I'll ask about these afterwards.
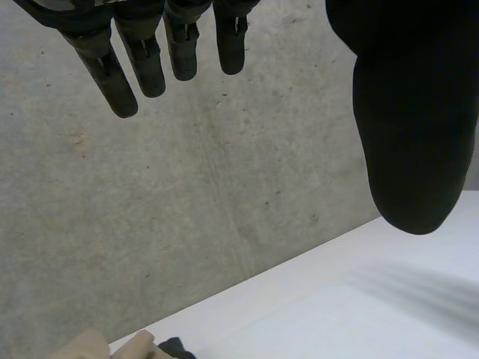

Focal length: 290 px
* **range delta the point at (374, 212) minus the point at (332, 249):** 115 mm
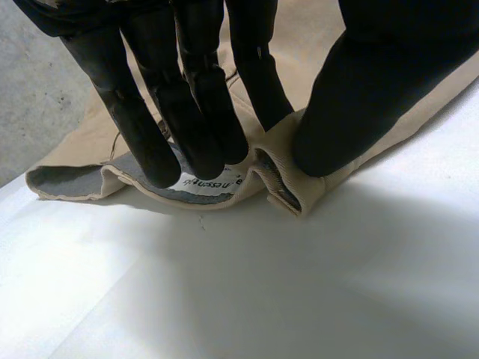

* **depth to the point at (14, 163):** 543 mm
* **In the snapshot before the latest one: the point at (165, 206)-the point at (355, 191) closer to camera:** the point at (165, 206)
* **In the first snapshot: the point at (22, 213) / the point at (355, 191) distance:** 764 mm
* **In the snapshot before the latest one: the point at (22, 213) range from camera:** 542 mm
